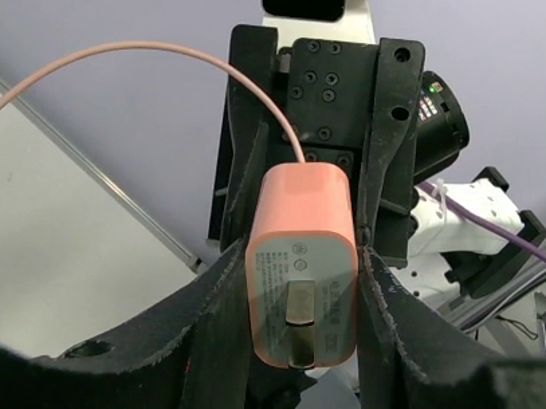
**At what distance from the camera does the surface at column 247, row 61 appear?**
It's 23.8 cm away.

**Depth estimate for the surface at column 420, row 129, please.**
The camera is 31.4 cm from the surface at column 420, row 129.

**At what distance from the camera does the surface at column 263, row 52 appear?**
Estimated at 23.9 cm.

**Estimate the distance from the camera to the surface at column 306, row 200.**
I'd say 14.5 cm.

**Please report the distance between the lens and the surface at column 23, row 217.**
65.8 cm, roughly.

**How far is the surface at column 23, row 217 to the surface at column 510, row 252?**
I get 55.7 cm.

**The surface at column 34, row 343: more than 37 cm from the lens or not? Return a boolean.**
true

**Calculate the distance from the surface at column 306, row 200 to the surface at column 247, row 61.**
Straight line: 11.5 cm.

